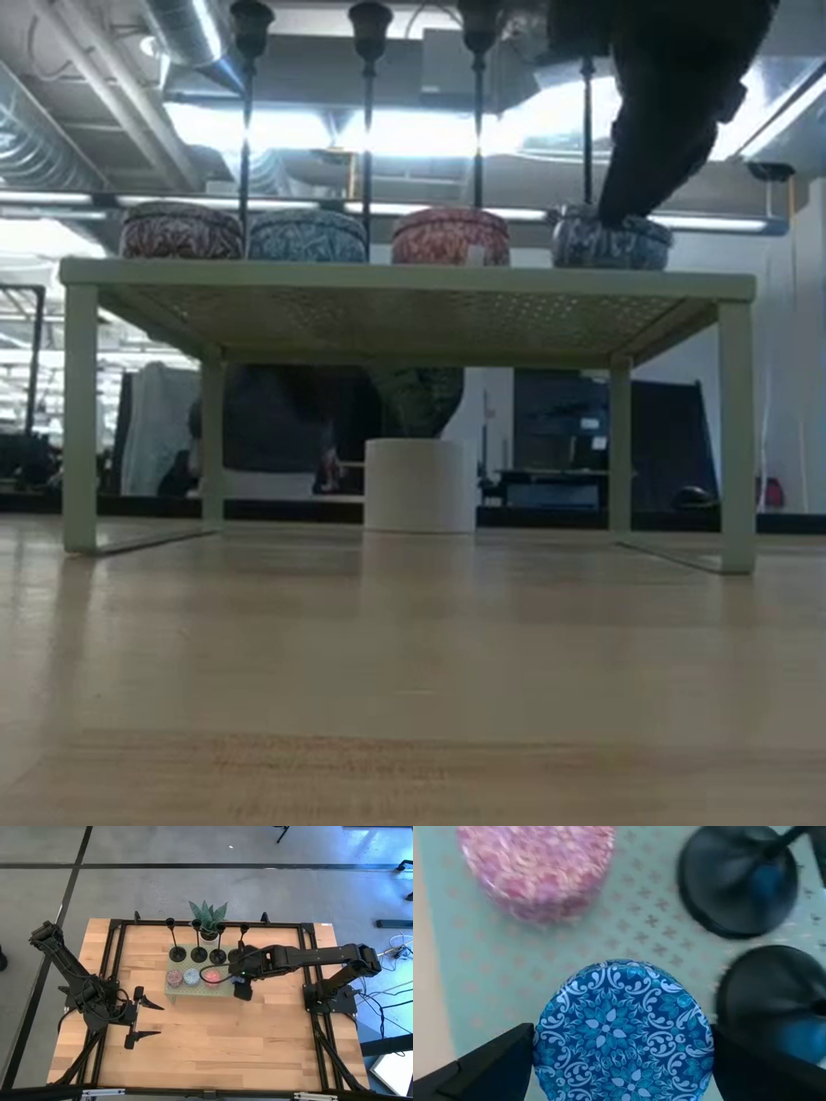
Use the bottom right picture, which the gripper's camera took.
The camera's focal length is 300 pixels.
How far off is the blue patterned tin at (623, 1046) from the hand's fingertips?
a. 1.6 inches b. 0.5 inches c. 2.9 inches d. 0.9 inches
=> b. 0.5 inches
